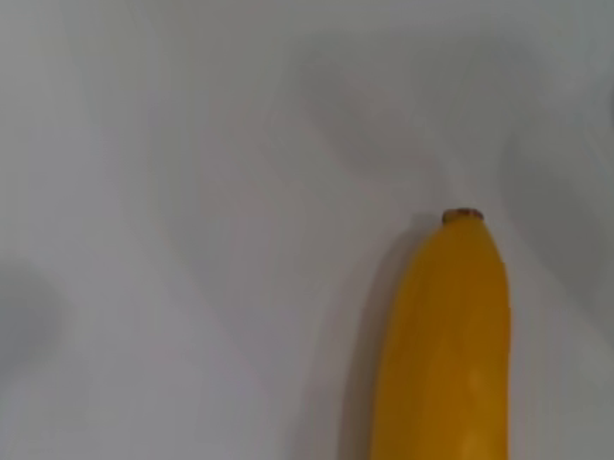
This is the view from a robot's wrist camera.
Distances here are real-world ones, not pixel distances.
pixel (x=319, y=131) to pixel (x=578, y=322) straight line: 4.3 inches
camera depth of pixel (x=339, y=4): 12.2 inches
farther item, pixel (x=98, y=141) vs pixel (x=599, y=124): pixel (x=599, y=124)
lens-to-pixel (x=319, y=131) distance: 11.6 inches
